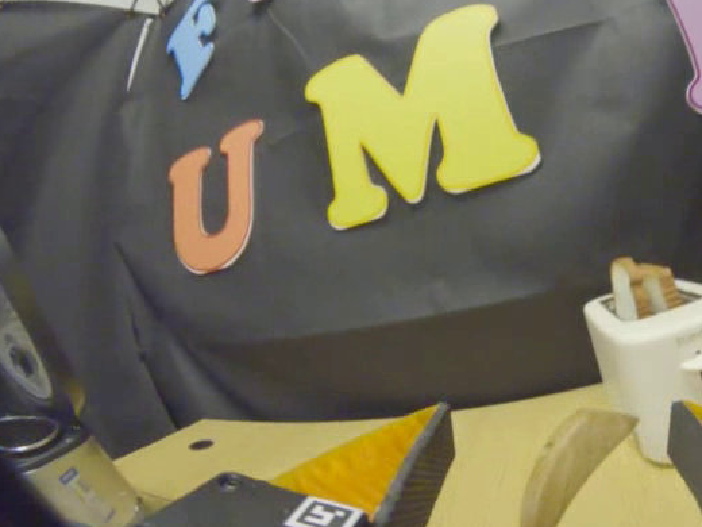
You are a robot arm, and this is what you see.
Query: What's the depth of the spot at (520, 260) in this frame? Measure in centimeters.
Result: 55.9 cm
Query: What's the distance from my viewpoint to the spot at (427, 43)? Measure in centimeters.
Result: 62.4 cm
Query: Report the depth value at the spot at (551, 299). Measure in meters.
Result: 0.543 m
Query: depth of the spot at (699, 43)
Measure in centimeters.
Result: 37.2 cm
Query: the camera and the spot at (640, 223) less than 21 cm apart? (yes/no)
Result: no
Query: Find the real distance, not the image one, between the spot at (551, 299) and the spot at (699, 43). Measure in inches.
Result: 17.8 in
